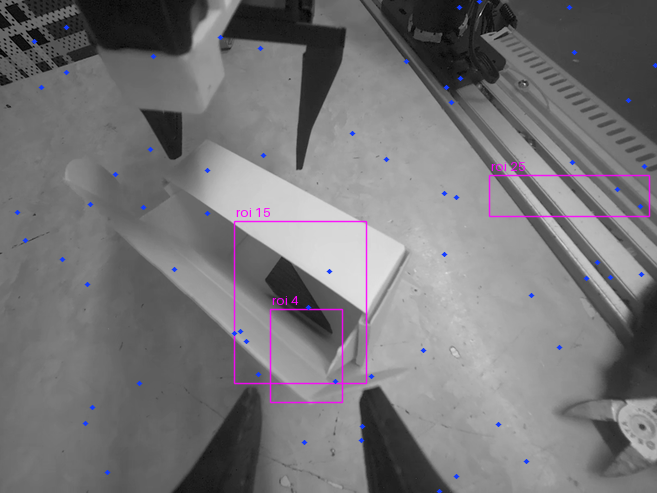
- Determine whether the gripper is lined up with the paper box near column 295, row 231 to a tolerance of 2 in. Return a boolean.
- true
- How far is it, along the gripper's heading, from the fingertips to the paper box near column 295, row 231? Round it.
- approximately 3 in
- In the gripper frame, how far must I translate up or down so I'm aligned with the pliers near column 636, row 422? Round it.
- 3 in down
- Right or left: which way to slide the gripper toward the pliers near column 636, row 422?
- right
